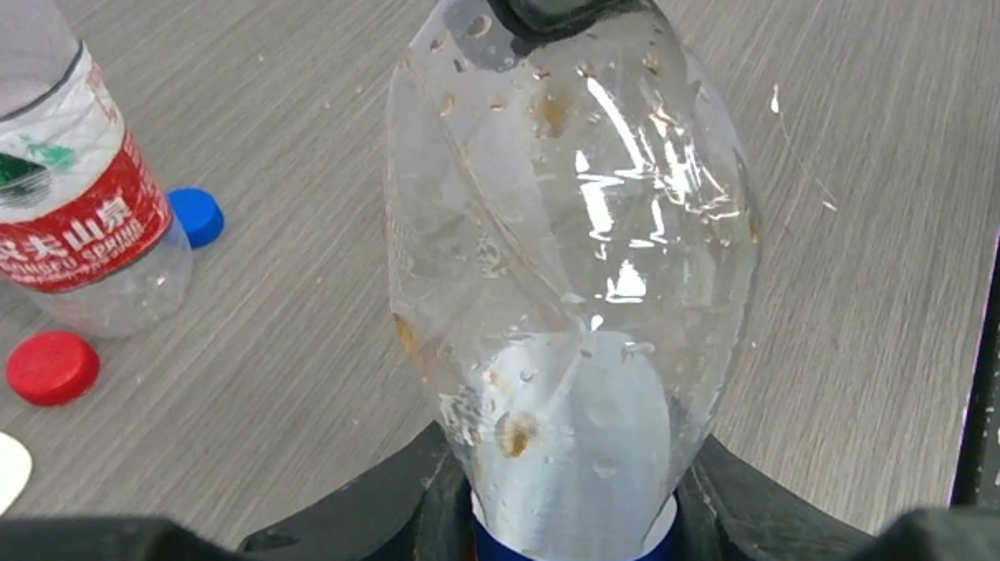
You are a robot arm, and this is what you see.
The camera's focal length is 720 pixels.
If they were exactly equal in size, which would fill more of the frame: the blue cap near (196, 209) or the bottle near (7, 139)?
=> The bottle
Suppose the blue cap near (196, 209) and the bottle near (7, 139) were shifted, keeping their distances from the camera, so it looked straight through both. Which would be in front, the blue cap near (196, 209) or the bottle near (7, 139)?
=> The bottle
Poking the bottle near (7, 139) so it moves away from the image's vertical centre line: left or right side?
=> Right
